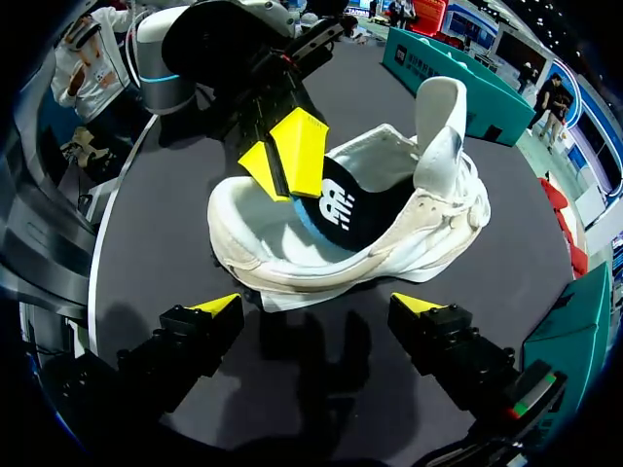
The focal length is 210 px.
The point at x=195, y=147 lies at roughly 274 mm from the camera.
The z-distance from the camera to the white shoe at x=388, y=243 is 111 mm.
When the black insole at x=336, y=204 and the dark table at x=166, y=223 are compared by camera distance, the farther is the dark table.
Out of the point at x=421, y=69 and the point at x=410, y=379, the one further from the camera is the point at x=421, y=69.
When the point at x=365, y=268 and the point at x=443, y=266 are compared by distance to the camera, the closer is the point at x=365, y=268.
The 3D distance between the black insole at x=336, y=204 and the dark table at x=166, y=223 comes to 221 mm.
